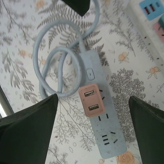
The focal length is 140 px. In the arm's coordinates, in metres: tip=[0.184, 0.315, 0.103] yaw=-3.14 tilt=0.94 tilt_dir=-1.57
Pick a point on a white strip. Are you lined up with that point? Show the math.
White strip: pixel (108, 130)
Spot straight below the gripper: (93, 97)
Gap right in the image ~ 0.024 m
Gap up in the image ~ -0.055 m
Image right, in the arm's axes = (cos(yaw), sin(yaw)) = (cos(-3.14), sin(-3.14)) = (-1.000, -0.002)
Image up, in the arm's axes = (-sin(yaw), cos(yaw)) = (0.002, -1.000)
Move = gap right * image right + gap up * image up = 0.024 * (-1.000, -0.002) + (-0.055) * (0.002, -1.000) = (-0.024, 0.055) m
New position = tip + move = (0.184, 0.315) + (-0.024, 0.055) = (0.160, 0.370) m
Distance to move = sqrt((-0.024)**2 + 0.055**2) = 0.060 m
Lined up (within 0.02 m)? 0.060 >= 0.02, so no
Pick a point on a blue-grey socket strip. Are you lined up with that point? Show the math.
Blue-grey socket strip: pixel (104, 136)
Spot straight below the gripper: (93, 97)
Gap right in the image ~ 0.018 m
Gap up in the image ~ -0.065 m
Image right, in the arm's axes = (cos(yaw), sin(yaw)) = (cos(-3.14), sin(-3.14)) = (-1.000, -0.002)
Image up, in the arm's axes = (-sin(yaw), cos(yaw)) = (0.002, -1.000)
Move = gap right * image right + gap up * image up = 0.018 * (-1.000, -0.002) + (-0.065) * (0.002, -1.000) = (-0.018, 0.065) m
New position = tip + move = (0.184, 0.315) + (-0.018, 0.065) = (0.166, 0.380) m
Distance to move = sqrt((-0.018)**2 + 0.065**2) = 0.067 m
Lined up (within 0.02 m)? 0.067 >= 0.02, so no
